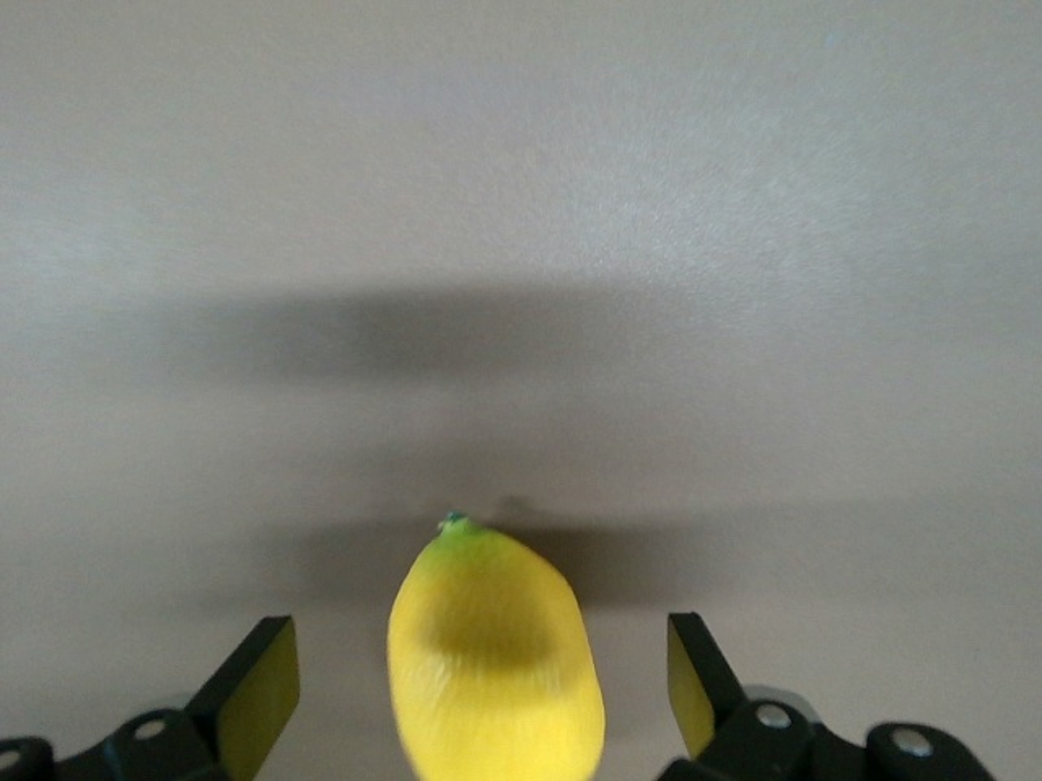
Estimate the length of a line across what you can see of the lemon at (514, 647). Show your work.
Actual size ≈ 5.8 cm
Endpoints: (388, 647), (590, 647)
Size in the image = 590 - 388 = 202 px
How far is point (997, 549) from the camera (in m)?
0.202
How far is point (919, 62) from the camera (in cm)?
17.5
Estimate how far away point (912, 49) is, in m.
0.175
